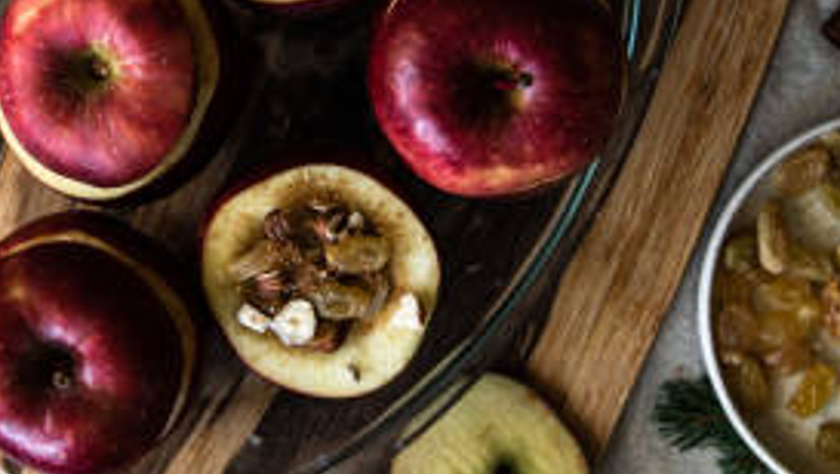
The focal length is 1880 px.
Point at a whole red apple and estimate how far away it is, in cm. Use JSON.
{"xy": [496, 72], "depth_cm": 52.3}
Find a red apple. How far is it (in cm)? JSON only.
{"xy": [72, 346], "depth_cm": 53.2}
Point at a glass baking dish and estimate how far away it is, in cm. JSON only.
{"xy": [281, 115], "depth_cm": 60.3}
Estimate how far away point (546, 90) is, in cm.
51.8
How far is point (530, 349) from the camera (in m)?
0.610
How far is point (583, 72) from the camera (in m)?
0.520
